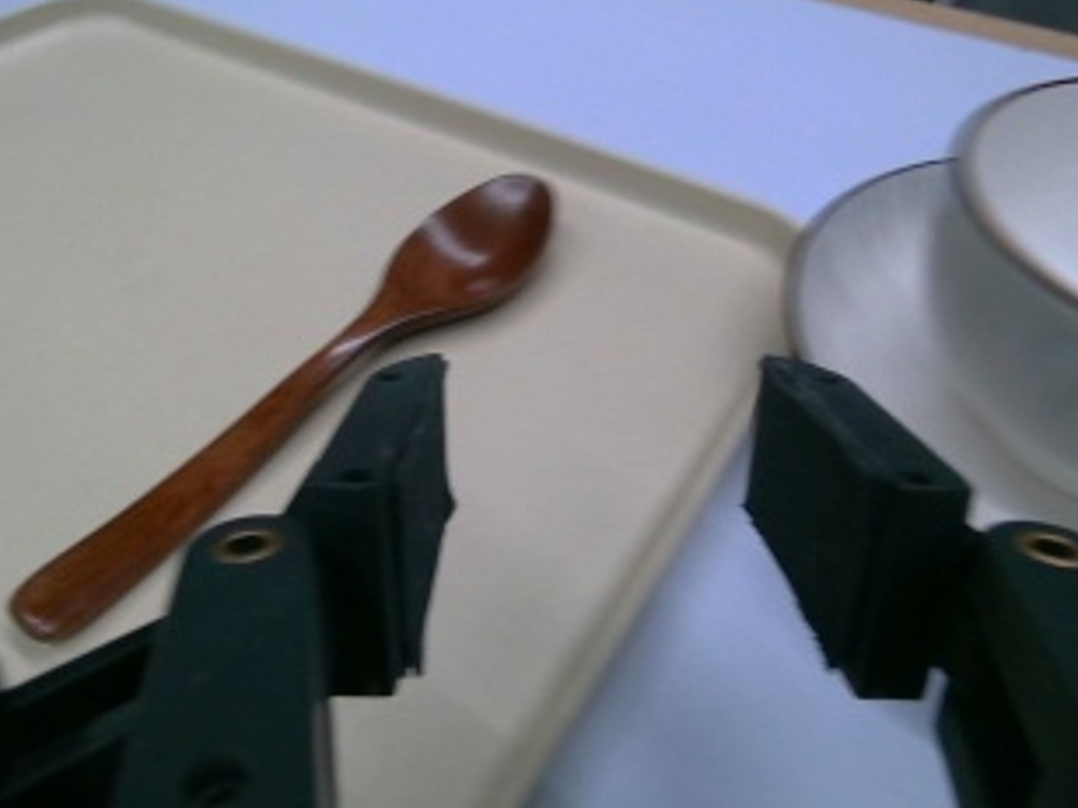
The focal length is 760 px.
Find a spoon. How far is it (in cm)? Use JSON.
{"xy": [467, 257], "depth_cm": 22.3}
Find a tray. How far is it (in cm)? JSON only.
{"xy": [117, 190], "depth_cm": 27.2}
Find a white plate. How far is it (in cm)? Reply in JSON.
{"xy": [859, 299], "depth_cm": 21.3}
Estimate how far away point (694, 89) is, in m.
0.334
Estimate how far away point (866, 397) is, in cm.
9.0
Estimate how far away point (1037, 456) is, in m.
0.154
